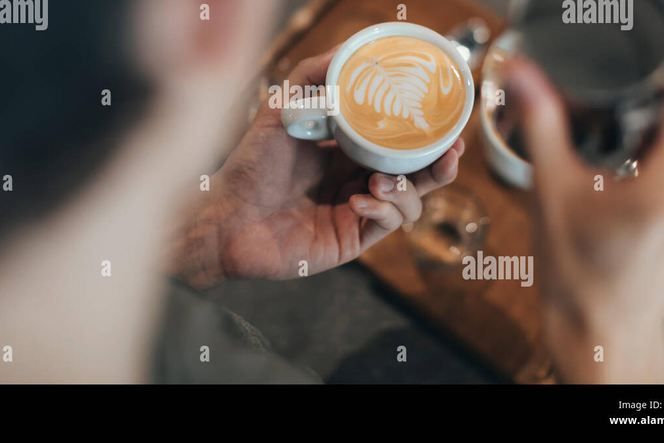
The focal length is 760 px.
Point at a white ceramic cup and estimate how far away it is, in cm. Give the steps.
Position in the image: (352, 141)
Endpoints: (290, 135), (471, 76)
Size in the image = sqrt((471 - 290)^2 + (135 - 76)^2) = 190 px
True size ≈ 10.6 cm
Depth = focal length * true size / size in the image = 760 * 10.6 / 190 = 42.4 cm
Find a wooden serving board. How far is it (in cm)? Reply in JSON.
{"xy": [398, 256], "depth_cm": 55.3}
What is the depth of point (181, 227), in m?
0.54
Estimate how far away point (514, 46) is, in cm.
48.3
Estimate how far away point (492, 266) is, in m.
0.54
